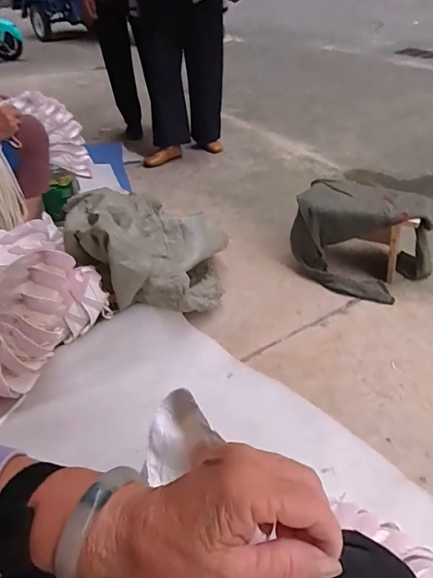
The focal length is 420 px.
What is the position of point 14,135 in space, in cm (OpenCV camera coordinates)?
(-56.8, -43.2, 117.9)

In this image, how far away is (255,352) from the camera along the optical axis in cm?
110.0

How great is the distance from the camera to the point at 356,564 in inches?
13.31

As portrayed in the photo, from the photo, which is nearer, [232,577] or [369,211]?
[232,577]

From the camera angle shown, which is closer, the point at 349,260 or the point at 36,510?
the point at 36,510

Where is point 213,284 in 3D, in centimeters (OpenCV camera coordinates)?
(-0.9, -1.3, 120.9)

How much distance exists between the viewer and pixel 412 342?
1.122 meters

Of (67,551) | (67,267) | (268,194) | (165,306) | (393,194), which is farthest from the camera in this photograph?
(268,194)

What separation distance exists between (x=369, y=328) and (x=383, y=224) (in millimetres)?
300

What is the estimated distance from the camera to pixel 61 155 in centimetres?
141.4

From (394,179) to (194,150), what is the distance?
100.9 centimetres

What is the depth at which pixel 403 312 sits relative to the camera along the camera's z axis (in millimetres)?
1213

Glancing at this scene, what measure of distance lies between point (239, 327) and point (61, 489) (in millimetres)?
928

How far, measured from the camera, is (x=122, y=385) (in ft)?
3.367

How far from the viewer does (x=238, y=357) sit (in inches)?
43.31

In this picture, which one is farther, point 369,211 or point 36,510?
point 369,211

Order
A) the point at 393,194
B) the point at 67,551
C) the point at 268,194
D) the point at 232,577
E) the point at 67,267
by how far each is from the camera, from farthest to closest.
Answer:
the point at 268,194 > the point at 393,194 > the point at 67,267 > the point at 67,551 > the point at 232,577

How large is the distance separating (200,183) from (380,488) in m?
1.443

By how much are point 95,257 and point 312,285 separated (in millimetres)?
645

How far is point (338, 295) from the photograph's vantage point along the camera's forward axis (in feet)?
4.125

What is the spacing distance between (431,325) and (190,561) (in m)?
1.156

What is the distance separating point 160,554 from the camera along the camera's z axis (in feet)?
0.668

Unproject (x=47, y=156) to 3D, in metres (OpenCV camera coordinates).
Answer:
(-0.508, -0.398, 1.260)
